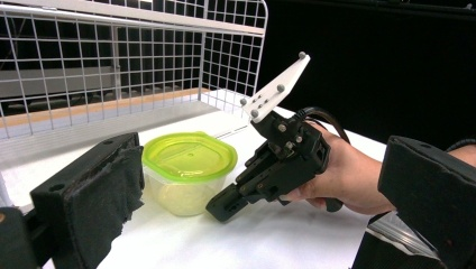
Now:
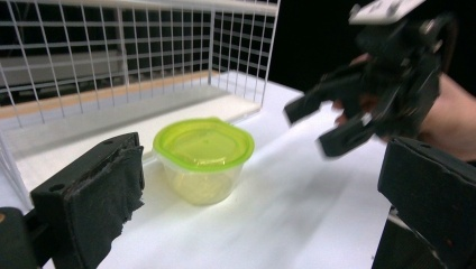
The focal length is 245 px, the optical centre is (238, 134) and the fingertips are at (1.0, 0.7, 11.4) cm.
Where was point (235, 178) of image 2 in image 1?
[217, 190]
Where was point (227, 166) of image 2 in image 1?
[210, 178]
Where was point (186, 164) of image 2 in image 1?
[171, 175]
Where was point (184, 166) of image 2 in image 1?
[169, 177]
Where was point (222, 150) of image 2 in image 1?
[206, 163]
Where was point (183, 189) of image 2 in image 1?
[167, 201]
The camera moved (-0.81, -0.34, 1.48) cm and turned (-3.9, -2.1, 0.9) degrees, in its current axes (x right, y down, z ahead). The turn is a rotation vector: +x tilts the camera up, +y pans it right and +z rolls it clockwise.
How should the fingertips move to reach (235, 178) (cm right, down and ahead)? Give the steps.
In image 1: (217, 190)
Lens distortion: small
With the camera's turn undone = (217, 190) rotated by (3.9, 2.1, -0.9) degrees = (227, 173)
Disparity in x = 227 - 235 = -8 px, too small to triangulate
Depth ≈ 26.9 cm
Right of the camera = (x - centre x) * depth / focal length = (235 - 238) * 26.9 / 245 = -0.3 cm
Down from the camera = (y - centre y) * depth / focal length = (178 - 134) * 26.9 / 245 = 4.8 cm
From the fingertips = (right, down, depth) - fingertips = (-0.3, 4.8, 26.9) - (1.0, 0.7, 11.4) = (-1.3, 4.1, 15.5) cm
Is that point where the fingertips would close? no
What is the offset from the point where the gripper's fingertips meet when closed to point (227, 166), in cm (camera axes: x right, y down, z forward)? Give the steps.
In image 1: (210, 178)
Lens distortion: small
With the camera's turn undone = (210, 178) rotated by (3.9, 2.1, -0.9) degrees = (220, 161)
Disparity in x = 220 - 227 = -7 px, too small to triangulate
Depth ≈ 23.3 cm
Right of the camera = (x - centre x) * depth / focal length = (227 - 238) * 23.3 / 245 = -1.0 cm
Down from the camera = (y - centre y) * depth / focal length = (166 - 134) * 23.3 / 245 = 3.0 cm
From the fingertips = (right, down, depth) - fingertips = (-1.0, 3.0, 23.3) - (1.0, 0.7, 11.4) = (-2.0, 2.3, 11.9) cm
Is that point where the fingertips would close? no
